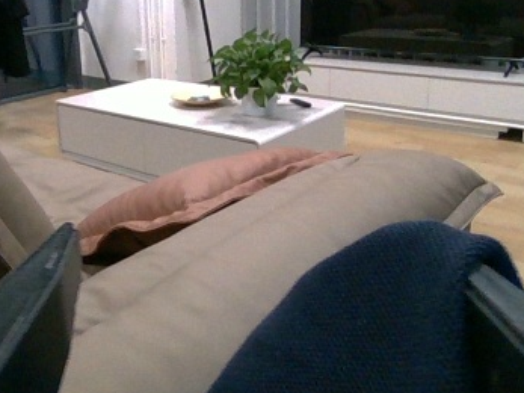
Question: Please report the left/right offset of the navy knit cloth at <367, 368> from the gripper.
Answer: Right 17 millimetres.

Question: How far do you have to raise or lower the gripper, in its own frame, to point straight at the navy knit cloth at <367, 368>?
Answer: Down 7 millimetres.

